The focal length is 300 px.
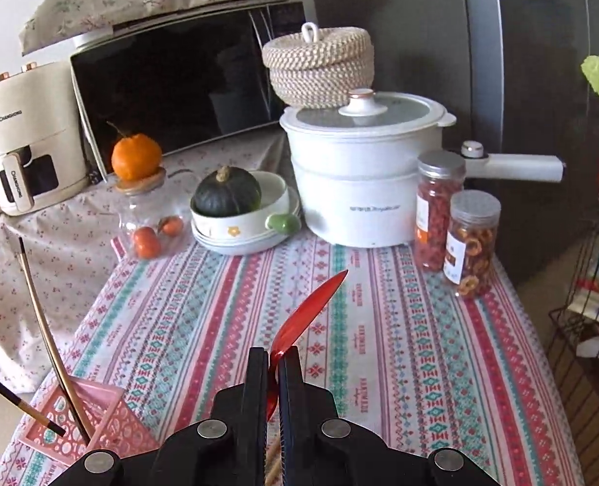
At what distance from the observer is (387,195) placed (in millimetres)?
449

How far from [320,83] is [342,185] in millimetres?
156

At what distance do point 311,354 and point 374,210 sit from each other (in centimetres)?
20.2

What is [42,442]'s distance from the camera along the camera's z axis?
20.6 centimetres

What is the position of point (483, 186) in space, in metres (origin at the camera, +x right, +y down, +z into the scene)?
(0.350, -0.109, 0.617)

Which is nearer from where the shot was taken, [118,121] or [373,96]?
[373,96]

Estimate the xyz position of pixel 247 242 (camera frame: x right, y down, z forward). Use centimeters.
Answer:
(-7.4, 0.0, 51.2)

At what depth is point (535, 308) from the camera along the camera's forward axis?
2.390 ft

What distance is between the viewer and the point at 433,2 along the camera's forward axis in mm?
530

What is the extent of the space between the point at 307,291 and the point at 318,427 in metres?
0.384

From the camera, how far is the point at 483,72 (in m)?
0.516

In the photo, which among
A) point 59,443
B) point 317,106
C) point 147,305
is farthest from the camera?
point 317,106

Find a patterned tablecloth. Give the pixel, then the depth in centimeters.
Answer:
(394,321), 39.9 centimeters

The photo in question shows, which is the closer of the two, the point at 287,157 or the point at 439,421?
the point at 439,421

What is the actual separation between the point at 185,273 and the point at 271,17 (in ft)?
1.640

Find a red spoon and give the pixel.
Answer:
[311, 311]

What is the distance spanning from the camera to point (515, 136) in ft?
1.827

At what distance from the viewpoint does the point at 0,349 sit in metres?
0.582

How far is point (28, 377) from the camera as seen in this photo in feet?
2.030
